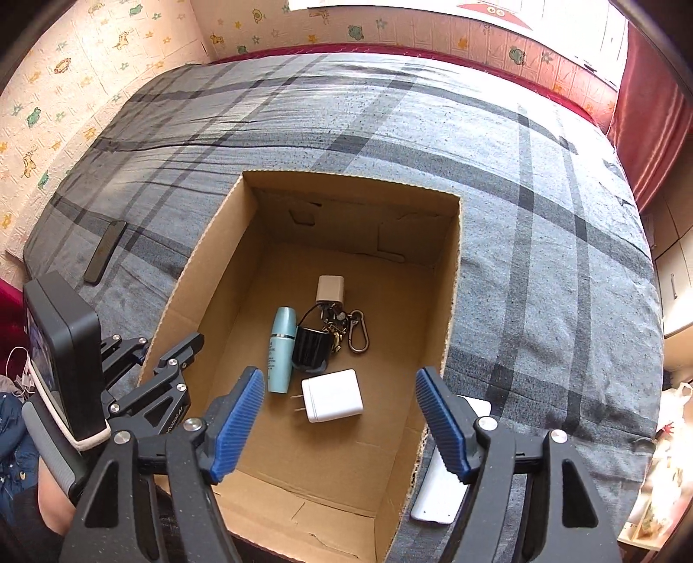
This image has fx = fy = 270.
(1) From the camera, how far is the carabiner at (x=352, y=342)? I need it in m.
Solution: Along the camera's viewing axis, the carabiner at (x=352, y=342) is 0.271 metres out.
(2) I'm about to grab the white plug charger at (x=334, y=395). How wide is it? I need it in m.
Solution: Side to side, the width of the white plug charger at (x=334, y=395) is about 0.051 metres.
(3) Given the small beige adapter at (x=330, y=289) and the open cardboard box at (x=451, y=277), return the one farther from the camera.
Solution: Between the open cardboard box at (x=451, y=277) and the small beige adapter at (x=330, y=289), the one that lies farther from the camera is the small beige adapter.
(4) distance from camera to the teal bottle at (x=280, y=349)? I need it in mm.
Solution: The distance between the lens and the teal bottle at (x=280, y=349) is 251 millimetres.
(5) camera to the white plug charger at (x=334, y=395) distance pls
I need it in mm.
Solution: The camera is separated from the white plug charger at (x=334, y=395) by 225 millimetres.
